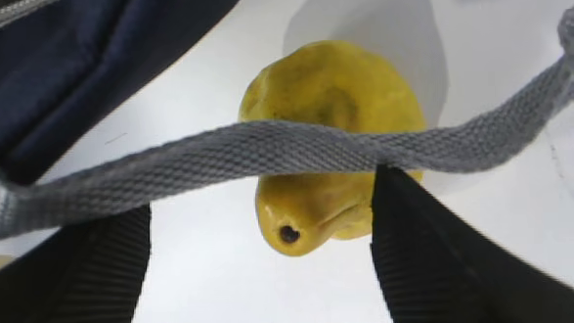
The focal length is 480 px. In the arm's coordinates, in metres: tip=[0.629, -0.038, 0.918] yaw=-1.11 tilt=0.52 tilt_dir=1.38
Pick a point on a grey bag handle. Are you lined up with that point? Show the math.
Grey bag handle: at (271, 153)
Spot straight below the gripper: (281, 184)
Error right in the image ≈ 0.008 m (measured in the arm's xy plane; from this camera angle, the point appears left of the landing spot)
Error up in the image ≈ 0.015 m
Image right, in the arm's axes = (cos(yaw), sin(yaw)) = (cos(-1.11), sin(-1.11)) = (0.445, -0.896)
Image up, in the arm's axes = (-sin(yaw), cos(yaw)) = (0.896, 0.445)
Move = error right × image right + error up × image up = 0.008 × (0.445, -0.896) + 0.015 × (0.896, 0.445) = (0.017, 0.000) m
Goal = tip + move = (0.629, -0.038) + (0.017, 0.000) = (0.646, -0.038) m
Distance to move = √(0.017² + 0.000²) = 0.017 m
Lined up (within 0.02 m)? 0.017 < 0.02, so yes
